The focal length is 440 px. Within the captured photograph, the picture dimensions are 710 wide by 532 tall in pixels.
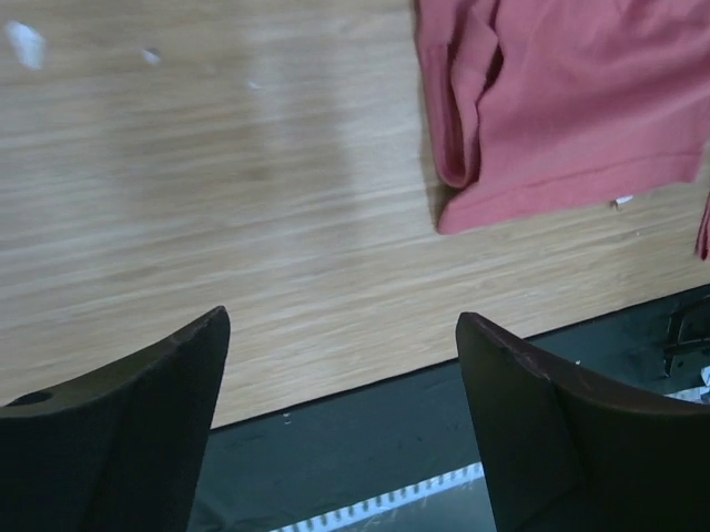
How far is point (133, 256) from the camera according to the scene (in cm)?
22.2

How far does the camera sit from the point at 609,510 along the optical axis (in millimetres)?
69

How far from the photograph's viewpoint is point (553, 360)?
0.329ft

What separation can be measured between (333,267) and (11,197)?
160 millimetres

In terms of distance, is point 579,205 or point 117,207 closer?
point 117,207

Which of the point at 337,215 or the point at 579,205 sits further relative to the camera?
the point at 579,205

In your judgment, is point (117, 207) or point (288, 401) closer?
point (117, 207)

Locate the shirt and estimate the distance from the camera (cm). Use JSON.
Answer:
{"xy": [555, 100], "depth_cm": 25.2}

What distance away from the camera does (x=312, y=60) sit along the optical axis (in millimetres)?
212

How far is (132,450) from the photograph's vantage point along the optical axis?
83mm

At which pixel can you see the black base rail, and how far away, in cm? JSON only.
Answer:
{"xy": [444, 410], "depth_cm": 32.5}

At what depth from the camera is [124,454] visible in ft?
0.265

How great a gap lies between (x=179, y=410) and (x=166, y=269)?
141mm

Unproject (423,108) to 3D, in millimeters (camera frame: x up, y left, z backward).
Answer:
(88, -37, -237)

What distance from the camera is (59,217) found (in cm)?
20.6

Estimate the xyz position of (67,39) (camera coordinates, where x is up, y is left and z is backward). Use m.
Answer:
(0.097, 0.122, -0.182)

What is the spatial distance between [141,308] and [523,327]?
0.256 m

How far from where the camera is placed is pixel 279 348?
0.268 m

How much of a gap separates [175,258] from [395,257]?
12.5 centimetres
